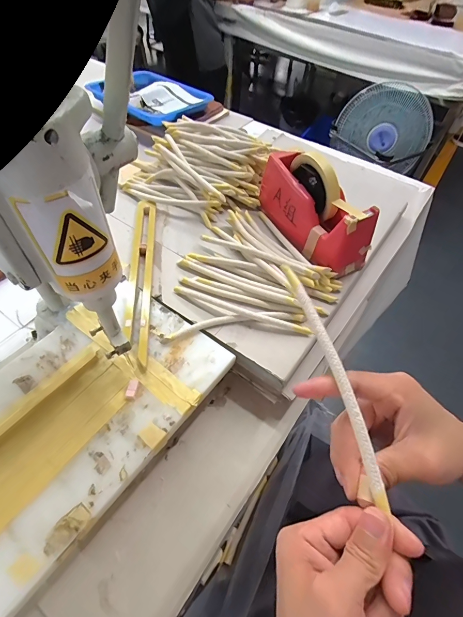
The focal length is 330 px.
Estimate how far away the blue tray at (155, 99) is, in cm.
85.1
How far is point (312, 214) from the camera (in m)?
0.453
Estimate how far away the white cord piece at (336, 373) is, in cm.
25.0
